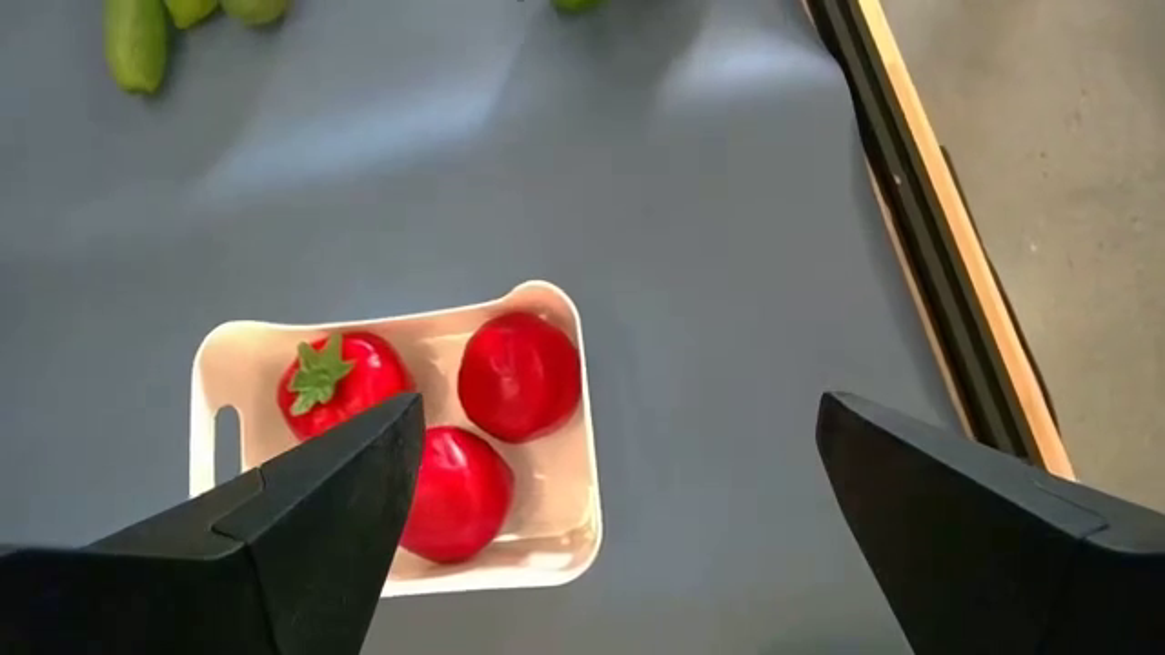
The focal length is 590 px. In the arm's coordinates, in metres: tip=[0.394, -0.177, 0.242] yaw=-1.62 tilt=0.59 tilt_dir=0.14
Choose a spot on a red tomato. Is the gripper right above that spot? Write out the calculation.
Red tomato: pixel (346, 375)
Spot straight below the gripper: (651, 450)
Gap right in the picture ≈ -0.150 m
Gap up in the picture ≈ 0.035 m
Picture right, in the arm's axes = (cos(yaw), sin(yaw)) = (cos(-1.62), sin(-1.62)) = (-0.049, -0.999)
Picture up, in the arm's axes = (-sin(yaw), cos(yaw)) = (0.999, -0.049)
Move = gap right · picture right + gap up · picture up = -0.150 · (-0.049, -0.999) + 0.035 · (0.999, -0.049) = (0.042, 0.148) m
New position = tip + move = (0.394, -0.177) + (0.042, 0.148) = (0.436, -0.029) m
Distance to move = √(0.042² + 0.148²) = 0.154 m
Lined up (within 0.02 m)? 0.154 ≥ 0.02, so no
